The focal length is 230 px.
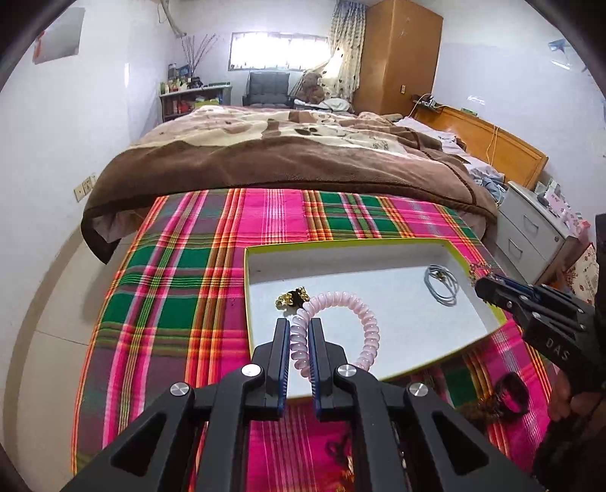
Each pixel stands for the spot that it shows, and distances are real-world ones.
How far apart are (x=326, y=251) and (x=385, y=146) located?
3.363ft

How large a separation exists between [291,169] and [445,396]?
667 mm

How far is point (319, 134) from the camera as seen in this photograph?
93.9cm

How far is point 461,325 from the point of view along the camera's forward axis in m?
0.221

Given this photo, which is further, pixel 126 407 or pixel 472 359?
pixel 472 359

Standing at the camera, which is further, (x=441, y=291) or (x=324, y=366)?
(x=441, y=291)

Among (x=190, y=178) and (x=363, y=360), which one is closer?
(x=363, y=360)

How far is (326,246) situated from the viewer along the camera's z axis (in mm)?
255

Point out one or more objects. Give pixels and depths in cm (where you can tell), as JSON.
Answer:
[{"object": "yellow-rimmed box", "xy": [341, 247], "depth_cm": 26.0}, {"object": "gold ornament", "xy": [292, 298], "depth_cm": 21.8}, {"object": "pale pink spiral bracelet", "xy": [364, 322]}, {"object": "dark bracelet", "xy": [511, 396]}, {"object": "brown blanket", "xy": [288, 158], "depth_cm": 68.5}, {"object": "grey hair tie", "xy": [441, 290]}]

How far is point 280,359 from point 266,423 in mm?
101

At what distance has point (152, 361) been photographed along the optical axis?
16.2 cm

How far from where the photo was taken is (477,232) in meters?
0.823

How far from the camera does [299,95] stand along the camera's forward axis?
7.022 ft

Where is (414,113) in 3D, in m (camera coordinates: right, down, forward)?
(1.134, -1.510, 1.753)

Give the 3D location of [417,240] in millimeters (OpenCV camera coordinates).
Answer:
(155, -33, 281)

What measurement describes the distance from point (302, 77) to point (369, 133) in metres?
1.786

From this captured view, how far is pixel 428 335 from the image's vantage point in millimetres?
210

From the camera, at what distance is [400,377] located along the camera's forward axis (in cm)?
17.2
